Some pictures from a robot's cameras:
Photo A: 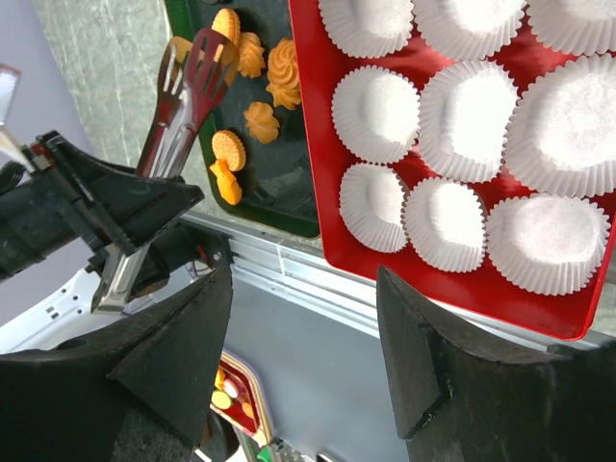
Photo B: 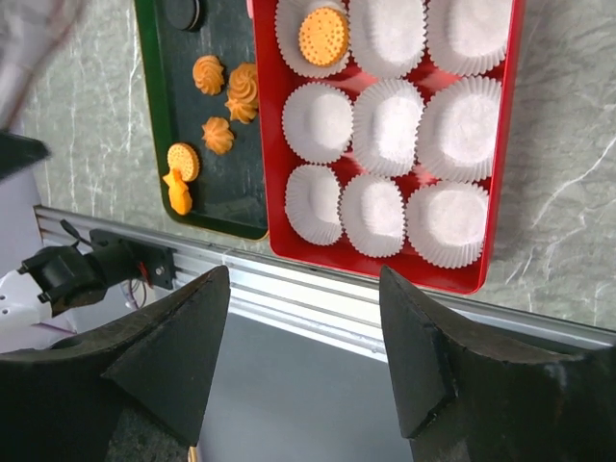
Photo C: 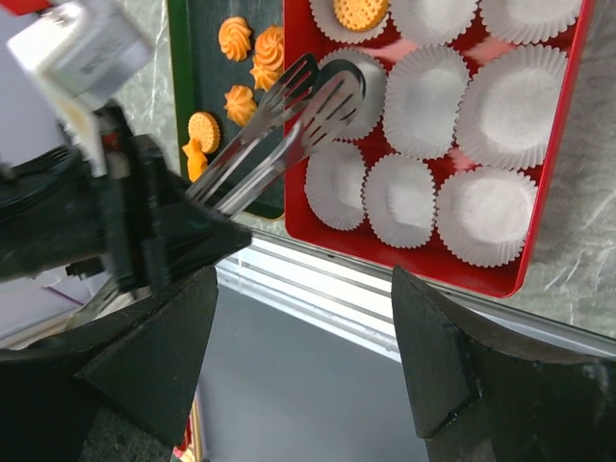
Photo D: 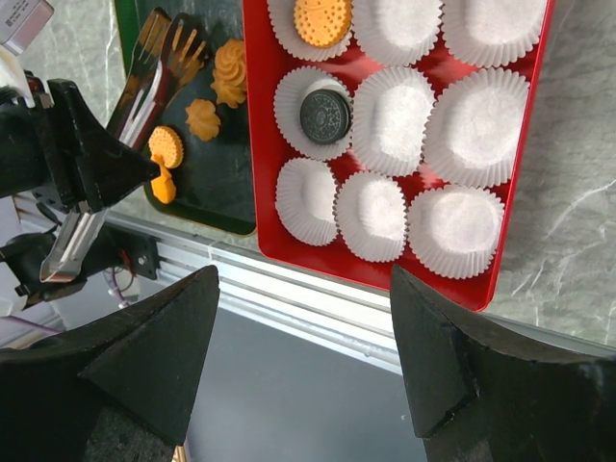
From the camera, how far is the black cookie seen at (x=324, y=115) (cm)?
31.9 centimetres

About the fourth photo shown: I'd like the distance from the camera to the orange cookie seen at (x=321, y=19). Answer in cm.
29.5 centimetres

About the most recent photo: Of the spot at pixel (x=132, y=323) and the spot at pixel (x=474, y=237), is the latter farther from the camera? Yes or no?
Yes

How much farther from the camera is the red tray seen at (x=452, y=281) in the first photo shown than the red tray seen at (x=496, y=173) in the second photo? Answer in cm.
4.1 centimetres

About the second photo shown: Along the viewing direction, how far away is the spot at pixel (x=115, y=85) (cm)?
51.7 centimetres

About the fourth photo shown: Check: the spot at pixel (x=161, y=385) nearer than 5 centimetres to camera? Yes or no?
No

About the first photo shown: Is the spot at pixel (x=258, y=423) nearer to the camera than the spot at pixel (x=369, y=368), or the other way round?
The spot at pixel (x=369, y=368)

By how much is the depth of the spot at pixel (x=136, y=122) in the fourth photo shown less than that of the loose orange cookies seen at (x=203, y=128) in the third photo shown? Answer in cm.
8.1 centimetres

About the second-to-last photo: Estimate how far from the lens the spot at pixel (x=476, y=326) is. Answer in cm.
8.6 centimetres

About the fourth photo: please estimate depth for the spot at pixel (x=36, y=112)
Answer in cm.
25.1 centimetres

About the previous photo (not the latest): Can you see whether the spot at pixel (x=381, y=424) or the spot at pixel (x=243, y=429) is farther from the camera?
The spot at pixel (x=243, y=429)

